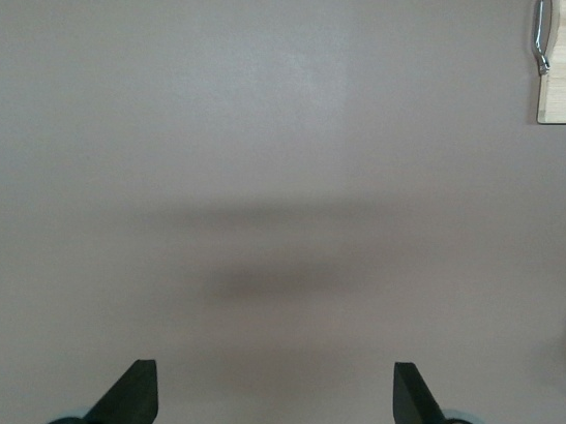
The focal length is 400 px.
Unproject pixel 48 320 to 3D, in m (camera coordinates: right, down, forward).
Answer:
(-0.312, 0.144, 0.542)

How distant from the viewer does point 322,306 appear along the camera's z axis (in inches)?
21.49

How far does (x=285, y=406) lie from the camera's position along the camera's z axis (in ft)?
1.88

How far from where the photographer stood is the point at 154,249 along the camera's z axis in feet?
1.73

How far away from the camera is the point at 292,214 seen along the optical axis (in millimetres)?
521

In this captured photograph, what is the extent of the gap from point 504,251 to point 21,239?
63.8 centimetres

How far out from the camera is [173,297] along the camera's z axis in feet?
1.77

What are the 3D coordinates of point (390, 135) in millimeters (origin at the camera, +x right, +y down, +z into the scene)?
(137, -97, 505)

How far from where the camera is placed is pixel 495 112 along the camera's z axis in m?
0.50

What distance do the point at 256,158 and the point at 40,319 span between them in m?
0.36

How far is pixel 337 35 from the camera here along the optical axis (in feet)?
1.58

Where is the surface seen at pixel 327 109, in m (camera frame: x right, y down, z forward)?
(0.056, -0.128, 0.497)

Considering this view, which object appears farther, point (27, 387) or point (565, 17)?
point (27, 387)

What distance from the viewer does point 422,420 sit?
0.11m

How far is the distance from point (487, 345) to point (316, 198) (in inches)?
13.19

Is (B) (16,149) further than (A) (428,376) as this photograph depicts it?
No

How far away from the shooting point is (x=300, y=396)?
571 mm

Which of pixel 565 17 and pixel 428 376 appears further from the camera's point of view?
pixel 428 376

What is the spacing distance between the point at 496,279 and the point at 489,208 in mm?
104

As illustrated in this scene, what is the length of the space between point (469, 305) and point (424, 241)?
0.389 feet

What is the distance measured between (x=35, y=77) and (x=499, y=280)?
649mm
